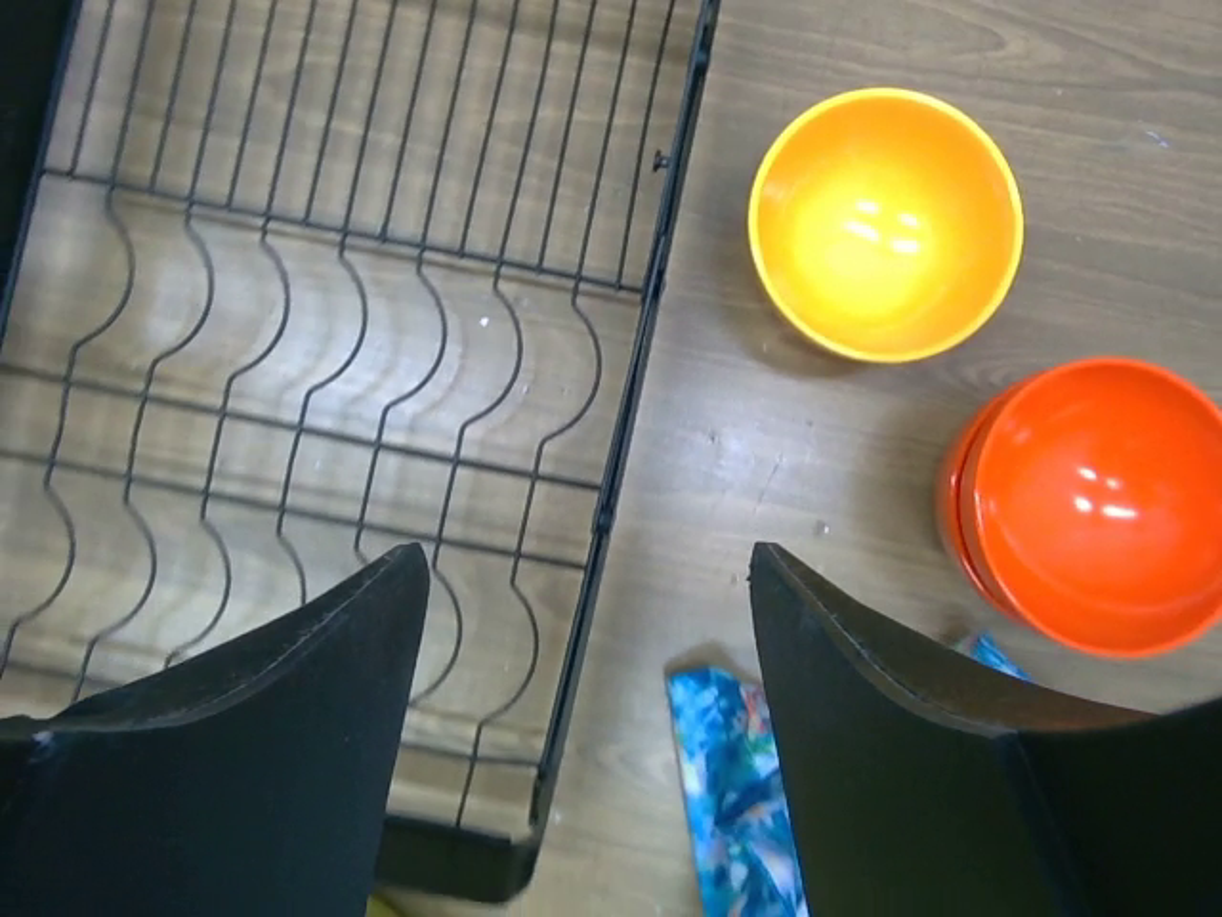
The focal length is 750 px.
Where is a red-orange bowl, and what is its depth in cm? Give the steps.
Position in the image: (1093, 482)
Edges: (1091, 360), (1091, 652)
Size in the image = 652 - 360 = 292 px
Real size ~ 11.0 cm
Depth = focal length * real size / size in the image = 750 * 11.0 / 292 = 28.3 cm
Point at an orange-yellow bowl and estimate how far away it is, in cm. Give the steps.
Position in the image: (884, 220)
Edges: (788, 127), (982, 322)
Size in the image = sqrt((982 - 788)**2 + (322 - 127)**2) = 275 px
Real size ~ 11.1 cm
Depth = focal length * real size / size in the image = 750 * 11.1 / 275 = 30.3 cm
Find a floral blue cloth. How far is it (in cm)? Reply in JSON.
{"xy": [749, 877], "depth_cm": 29.3}
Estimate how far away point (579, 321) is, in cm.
35.6
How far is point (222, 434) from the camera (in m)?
0.352
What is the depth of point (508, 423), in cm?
35.5
